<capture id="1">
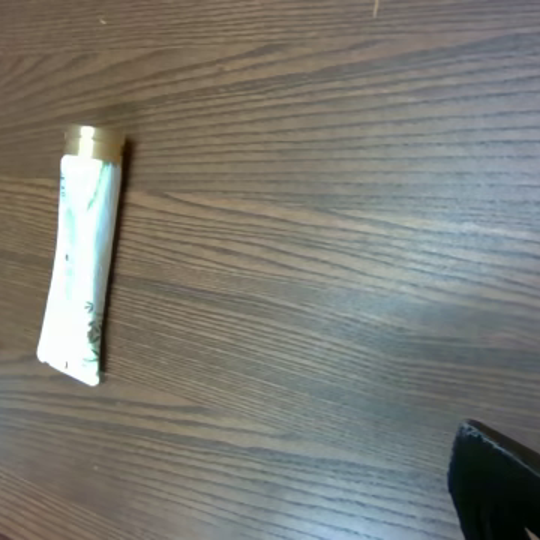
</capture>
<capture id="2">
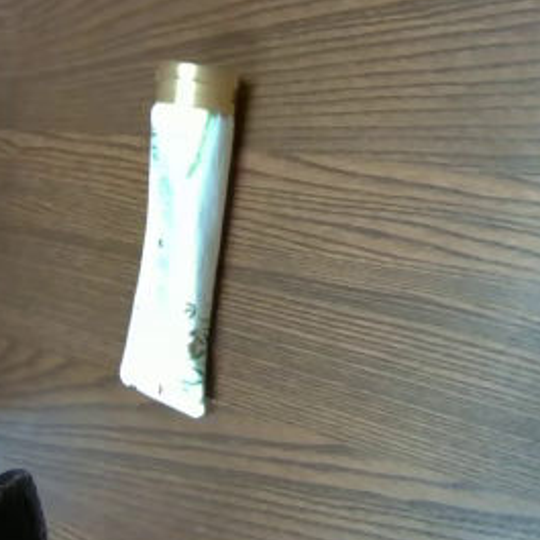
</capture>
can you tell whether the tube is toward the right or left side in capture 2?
left
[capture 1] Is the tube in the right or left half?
left
